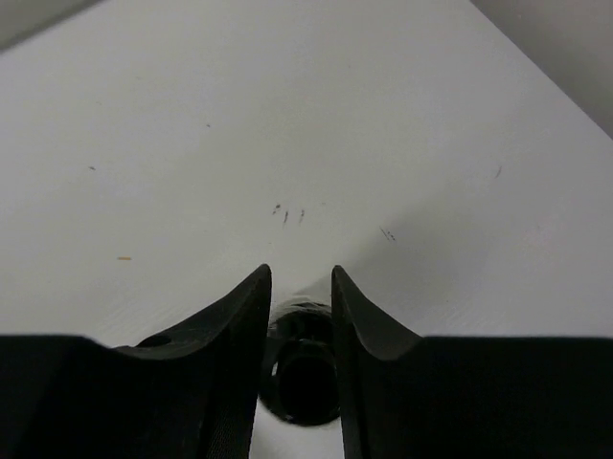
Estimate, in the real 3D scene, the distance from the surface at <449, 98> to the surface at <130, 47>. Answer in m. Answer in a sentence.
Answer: Between the surface at <449, 98> and the surface at <130, 47>, the distance is 0.316m.
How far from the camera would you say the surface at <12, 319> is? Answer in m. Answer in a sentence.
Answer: Judging by eye, the surface at <12, 319> is 0.296m from the camera.
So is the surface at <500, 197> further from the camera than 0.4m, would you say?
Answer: no
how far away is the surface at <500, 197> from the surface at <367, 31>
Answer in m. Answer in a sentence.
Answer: The estimated distance from the surface at <500, 197> to the surface at <367, 31> is 0.211m.
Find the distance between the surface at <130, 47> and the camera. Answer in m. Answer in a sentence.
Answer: The z-distance from the camera to the surface at <130, 47> is 0.367m.
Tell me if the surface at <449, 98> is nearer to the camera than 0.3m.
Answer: no
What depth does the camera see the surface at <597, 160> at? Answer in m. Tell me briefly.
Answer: The surface at <597, 160> lies at roughly 0.347m from the camera.
